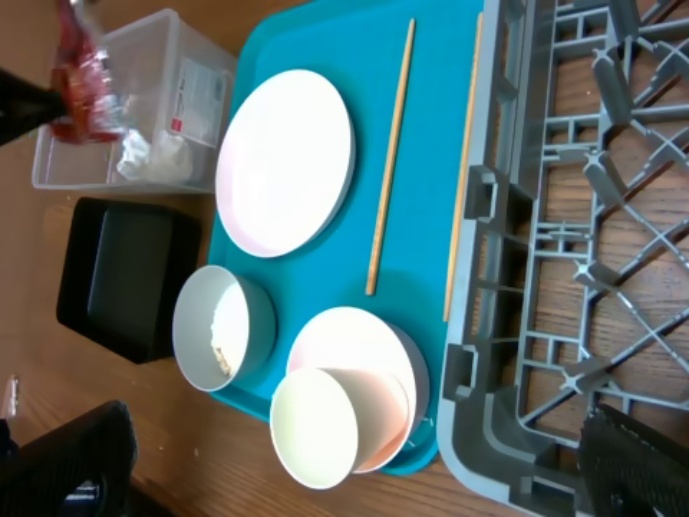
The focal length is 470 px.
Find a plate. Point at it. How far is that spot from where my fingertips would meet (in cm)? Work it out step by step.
Where the fingertips would meet: at (353, 427), depth ~ 9.5 cm
Plate: at (287, 155), depth ~ 47.3 cm
Ahead = object depth - fingertip depth = 47.3 - 9.5 = 37.8 cm
Right of the fingertips ~ -6.8 cm
Down from the fingertips ~ -13.7 cm
Total distance = sqrt(ahead**2 + right**2 + down**2) = sqrt(37.8**2 + (-6.8)**2 + (-13.7)**2) = 40.8 cm
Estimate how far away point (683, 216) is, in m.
0.270
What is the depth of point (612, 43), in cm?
29.1
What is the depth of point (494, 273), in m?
0.266
